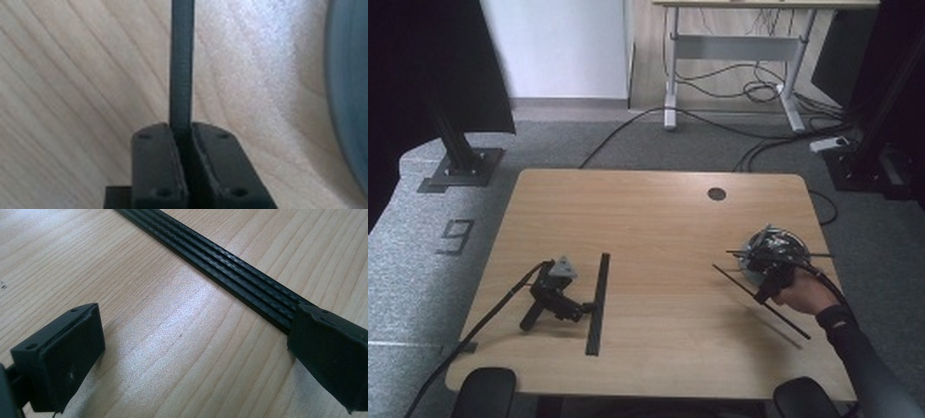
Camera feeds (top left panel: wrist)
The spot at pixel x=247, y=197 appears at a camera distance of 0.07 meters.
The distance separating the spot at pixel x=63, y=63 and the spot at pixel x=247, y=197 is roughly 0.08 meters.
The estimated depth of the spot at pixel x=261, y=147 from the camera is 0.14 meters.
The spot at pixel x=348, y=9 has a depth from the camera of 0.13 meters.
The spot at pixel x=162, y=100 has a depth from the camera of 0.14 meters.
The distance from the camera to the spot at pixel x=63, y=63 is 0.14 meters.
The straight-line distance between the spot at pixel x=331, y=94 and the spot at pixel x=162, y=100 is 0.05 meters.
